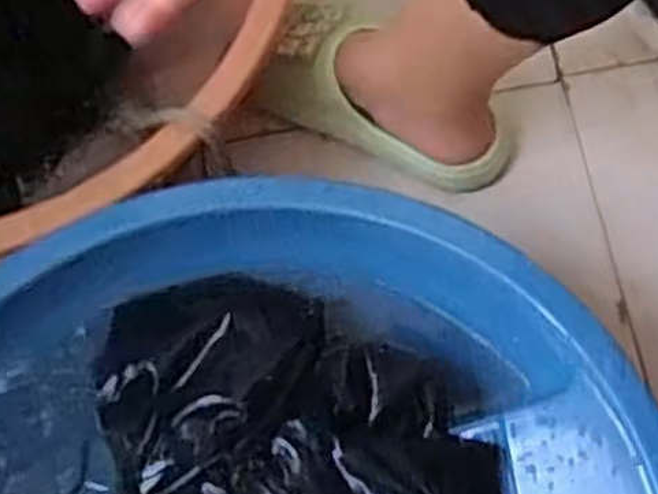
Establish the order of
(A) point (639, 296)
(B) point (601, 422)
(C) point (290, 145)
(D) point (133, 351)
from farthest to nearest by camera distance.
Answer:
(C) point (290, 145) > (A) point (639, 296) > (D) point (133, 351) > (B) point (601, 422)

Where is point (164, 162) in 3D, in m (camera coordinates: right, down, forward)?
(-0.103, -0.054, 0.658)

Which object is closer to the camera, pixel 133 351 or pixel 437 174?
pixel 133 351

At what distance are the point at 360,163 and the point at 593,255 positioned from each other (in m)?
0.200

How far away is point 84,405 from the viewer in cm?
64.0

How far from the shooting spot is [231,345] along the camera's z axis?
62.6cm

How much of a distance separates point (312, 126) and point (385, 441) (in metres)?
0.321

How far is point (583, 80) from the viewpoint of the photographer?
0.819m

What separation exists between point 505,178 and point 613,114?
10.6 centimetres

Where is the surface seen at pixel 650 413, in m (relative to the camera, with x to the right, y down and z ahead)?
(0.184, 0.095, 0.554)

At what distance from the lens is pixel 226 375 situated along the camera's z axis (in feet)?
2.034

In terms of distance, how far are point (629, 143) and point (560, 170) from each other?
0.062 metres

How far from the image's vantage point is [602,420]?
55.8 cm

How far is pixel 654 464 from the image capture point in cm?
53.7

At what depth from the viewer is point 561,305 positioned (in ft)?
1.923

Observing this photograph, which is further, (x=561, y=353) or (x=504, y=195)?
(x=504, y=195)

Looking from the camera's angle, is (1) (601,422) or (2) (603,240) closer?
(1) (601,422)

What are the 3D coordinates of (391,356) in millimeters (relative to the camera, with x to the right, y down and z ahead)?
(40, 67, 612)

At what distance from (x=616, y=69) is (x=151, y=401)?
1.542 ft

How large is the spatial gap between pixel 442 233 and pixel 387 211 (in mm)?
37

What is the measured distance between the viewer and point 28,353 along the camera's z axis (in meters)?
0.647

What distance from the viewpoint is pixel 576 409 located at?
1.867 ft

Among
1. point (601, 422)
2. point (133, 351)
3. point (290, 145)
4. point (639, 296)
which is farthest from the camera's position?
point (290, 145)
